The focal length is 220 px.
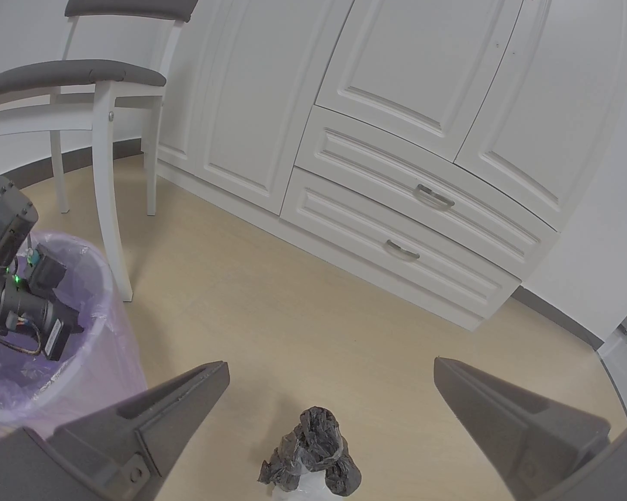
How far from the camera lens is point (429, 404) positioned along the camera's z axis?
1.342ft

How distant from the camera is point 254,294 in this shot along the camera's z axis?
1.794ft

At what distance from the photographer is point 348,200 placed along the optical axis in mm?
631

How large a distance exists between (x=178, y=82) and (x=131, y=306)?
79.0 centimetres

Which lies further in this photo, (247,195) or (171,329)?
(247,195)

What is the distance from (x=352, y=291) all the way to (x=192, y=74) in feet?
3.07

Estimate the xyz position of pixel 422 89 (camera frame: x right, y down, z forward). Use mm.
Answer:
(260, -397, 436)

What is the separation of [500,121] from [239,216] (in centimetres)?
87.0

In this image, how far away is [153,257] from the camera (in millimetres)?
526

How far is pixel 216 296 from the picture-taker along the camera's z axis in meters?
0.51

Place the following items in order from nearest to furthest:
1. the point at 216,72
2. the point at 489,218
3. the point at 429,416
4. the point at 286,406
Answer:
1. the point at 286,406
2. the point at 429,416
3. the point at 489,218
4. the point at 216,72

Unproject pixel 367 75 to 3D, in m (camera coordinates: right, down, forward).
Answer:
(0.131, -0.443, 0.466)

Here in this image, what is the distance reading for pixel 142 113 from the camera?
34.79 inches

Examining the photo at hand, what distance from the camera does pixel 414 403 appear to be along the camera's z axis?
0.41 metres

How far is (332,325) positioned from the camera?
0.54 metres

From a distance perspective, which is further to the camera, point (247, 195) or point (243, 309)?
point (247, 195)

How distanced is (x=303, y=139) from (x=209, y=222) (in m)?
0.42

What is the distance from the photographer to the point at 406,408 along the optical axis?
15.57 inches

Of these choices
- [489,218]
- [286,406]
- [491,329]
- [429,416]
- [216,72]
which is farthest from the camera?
[491,329]

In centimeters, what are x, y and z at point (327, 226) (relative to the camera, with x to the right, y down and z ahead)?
(4.3, -7.4, 69.8)

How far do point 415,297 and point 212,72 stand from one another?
1.02 meters

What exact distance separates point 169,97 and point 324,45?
632 mm

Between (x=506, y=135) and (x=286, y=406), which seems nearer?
(x=286, y=406)
